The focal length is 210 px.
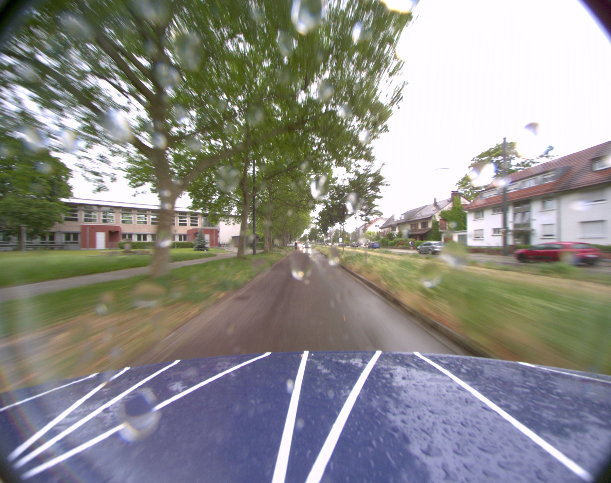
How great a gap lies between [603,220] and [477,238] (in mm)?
13550

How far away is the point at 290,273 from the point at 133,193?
1343 centimetres

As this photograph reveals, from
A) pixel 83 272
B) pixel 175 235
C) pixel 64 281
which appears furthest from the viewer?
pixel 175 235

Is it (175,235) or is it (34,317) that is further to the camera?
(175,235)

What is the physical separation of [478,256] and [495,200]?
11.5m

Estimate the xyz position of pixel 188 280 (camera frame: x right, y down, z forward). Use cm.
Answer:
(-460, 141, 832)

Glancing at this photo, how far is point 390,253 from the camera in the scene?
91.2ft

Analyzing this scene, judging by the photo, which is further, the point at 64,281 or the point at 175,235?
the point at 175,235

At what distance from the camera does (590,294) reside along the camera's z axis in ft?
22.1

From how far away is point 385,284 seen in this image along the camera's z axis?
19.8 ft

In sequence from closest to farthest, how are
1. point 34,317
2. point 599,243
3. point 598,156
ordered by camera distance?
point 34,317 < point 599,243 < point 598,156

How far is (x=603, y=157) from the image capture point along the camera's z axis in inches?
725

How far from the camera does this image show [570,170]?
70.6 feet

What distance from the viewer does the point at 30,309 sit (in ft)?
15.9

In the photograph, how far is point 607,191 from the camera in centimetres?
1750

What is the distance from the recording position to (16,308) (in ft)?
16.3

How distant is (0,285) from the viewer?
23.0ft

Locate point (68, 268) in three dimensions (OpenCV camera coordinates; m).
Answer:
(-10.73, 1.10, 9.66)

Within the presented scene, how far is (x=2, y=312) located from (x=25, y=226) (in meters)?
32.7

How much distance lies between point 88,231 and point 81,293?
37603 mm

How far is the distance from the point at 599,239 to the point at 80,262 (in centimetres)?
3697

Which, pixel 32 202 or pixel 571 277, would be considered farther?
pixel 32 202

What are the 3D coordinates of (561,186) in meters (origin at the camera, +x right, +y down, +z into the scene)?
(24.62, -5.50, 20.72)
